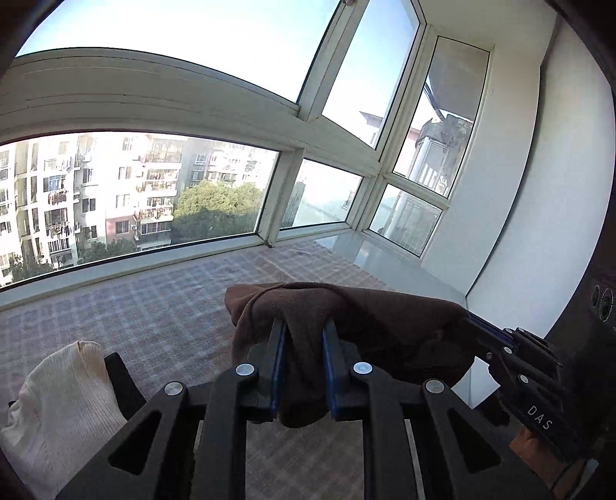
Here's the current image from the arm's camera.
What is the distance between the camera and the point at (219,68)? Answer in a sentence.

The point at (219,68) has a depth from the camera of 38 cm.

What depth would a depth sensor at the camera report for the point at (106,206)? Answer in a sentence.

The camera's distance to the point at (106,206) comes out to 36 cm.

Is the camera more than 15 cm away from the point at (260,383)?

no

